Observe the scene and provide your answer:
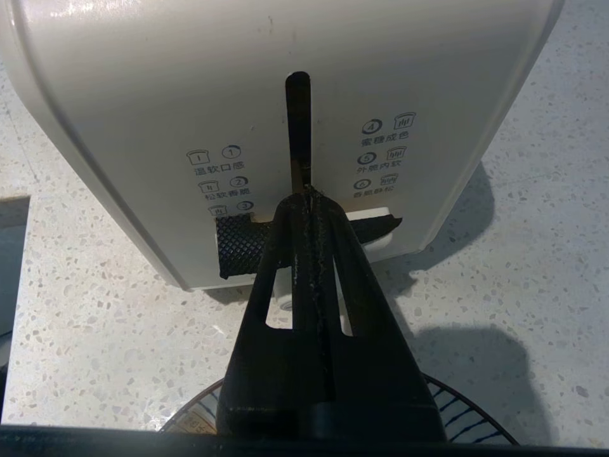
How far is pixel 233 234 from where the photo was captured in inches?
5.22

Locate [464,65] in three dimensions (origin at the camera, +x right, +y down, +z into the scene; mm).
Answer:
(35, -36, 93)

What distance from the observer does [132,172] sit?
0.107 metres

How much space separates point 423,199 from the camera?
14.8 centimetres

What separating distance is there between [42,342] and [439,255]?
0.227 metres

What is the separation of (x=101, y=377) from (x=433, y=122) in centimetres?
20.2

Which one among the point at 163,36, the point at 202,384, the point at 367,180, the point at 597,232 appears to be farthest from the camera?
the point at 597,232

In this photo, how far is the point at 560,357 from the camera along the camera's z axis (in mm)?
218

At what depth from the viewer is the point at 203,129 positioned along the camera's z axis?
0.316 feet

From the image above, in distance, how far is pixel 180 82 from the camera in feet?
0.275

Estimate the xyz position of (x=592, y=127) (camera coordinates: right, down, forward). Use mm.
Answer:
(181, -63, 272)

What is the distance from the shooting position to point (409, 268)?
0.233m

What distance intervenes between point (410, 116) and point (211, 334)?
161mm

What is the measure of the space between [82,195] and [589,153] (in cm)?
31.5

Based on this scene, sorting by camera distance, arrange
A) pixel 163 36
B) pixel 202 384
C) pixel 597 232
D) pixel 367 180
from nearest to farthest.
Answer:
pixel 163 36 → pixel 367 180 → pixel 202 384 → pixel 597 232

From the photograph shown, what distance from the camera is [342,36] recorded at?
8.3 centimetres

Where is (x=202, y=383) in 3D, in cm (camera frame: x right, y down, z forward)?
(-5.3, 8.0, 20.7)

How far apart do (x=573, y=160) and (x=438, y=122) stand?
0.654ft

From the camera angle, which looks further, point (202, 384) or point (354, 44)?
point (202, 384)

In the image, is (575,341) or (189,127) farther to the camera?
(575,341)

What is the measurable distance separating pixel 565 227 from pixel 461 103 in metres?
0.181

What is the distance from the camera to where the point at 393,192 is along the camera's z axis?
140 millimetres

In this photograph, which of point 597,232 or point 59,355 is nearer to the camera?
point 59,355
